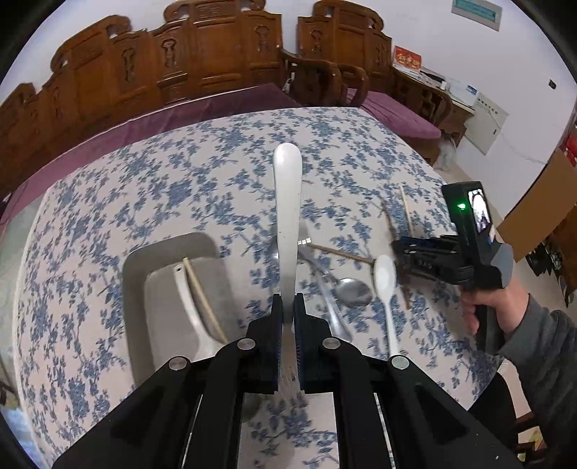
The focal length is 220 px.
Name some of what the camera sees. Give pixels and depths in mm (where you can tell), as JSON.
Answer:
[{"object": "white-handled utensil", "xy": [287, 202], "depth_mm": 76}, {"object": "cardboard box", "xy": [541, 202]}, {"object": "blue-flowered tablecloth", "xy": [180, 188], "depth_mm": 355}, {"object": "pale chopstick", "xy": [202, 296], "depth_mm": 250}, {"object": "grey tray", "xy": [170, 249], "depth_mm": 247}]

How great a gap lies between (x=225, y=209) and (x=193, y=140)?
253 millimetres

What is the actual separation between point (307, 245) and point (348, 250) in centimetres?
6.0

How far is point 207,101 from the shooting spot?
83.1 cm

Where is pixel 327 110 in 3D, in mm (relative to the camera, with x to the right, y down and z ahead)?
(121, -414, 586)

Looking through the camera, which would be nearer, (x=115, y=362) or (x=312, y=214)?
(x=115, y=362)

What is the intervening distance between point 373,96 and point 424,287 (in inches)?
49.89

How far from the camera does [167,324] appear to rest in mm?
229

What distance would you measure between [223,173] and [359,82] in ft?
2.187

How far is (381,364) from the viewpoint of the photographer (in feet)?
0.221

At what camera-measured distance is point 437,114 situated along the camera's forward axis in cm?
92.4

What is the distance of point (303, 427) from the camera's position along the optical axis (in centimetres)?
18.1

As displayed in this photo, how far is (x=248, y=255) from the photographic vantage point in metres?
0.294

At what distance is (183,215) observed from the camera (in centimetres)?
32.2

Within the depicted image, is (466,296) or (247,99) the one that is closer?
(466,296)

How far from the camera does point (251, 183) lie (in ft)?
1.213

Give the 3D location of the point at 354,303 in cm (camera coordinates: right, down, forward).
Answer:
(8.4, 7.3, 26.4)

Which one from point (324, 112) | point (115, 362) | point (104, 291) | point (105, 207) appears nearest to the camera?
point (115, 362)
